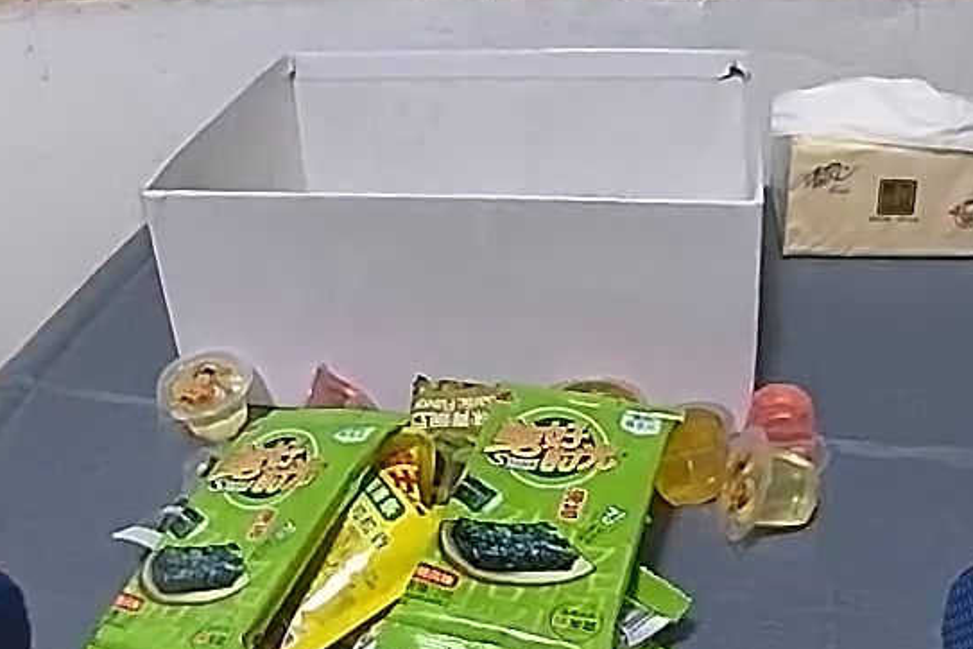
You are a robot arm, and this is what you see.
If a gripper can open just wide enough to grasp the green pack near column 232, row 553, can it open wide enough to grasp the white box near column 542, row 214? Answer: no
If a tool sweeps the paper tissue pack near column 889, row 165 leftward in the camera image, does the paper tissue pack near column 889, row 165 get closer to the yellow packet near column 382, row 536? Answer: yes
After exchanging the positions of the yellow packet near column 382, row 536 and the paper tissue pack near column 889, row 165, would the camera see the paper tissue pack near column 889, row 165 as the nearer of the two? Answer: yes
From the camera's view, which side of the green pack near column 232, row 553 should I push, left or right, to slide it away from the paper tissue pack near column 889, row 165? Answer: right
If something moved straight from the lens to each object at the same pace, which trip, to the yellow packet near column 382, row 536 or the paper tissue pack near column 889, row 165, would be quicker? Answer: the yellow packet
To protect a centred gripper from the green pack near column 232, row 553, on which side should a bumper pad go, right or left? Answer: left
